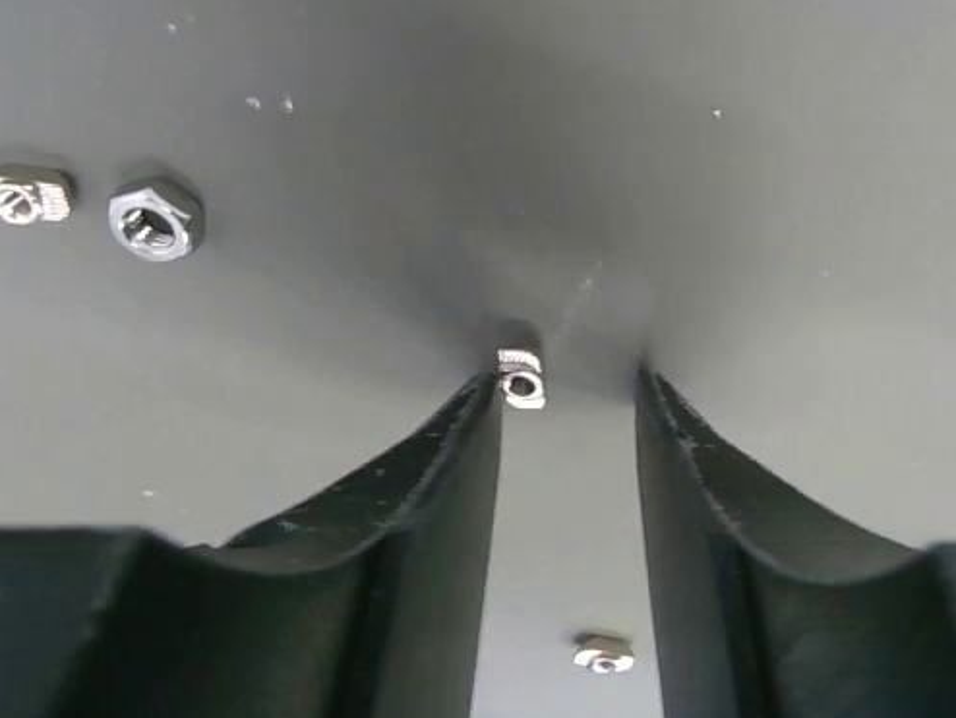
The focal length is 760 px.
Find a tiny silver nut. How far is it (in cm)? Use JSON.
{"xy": [606, 655], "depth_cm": 20.4}
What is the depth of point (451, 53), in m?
0.112
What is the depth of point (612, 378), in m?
0.149
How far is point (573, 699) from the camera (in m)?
0.224
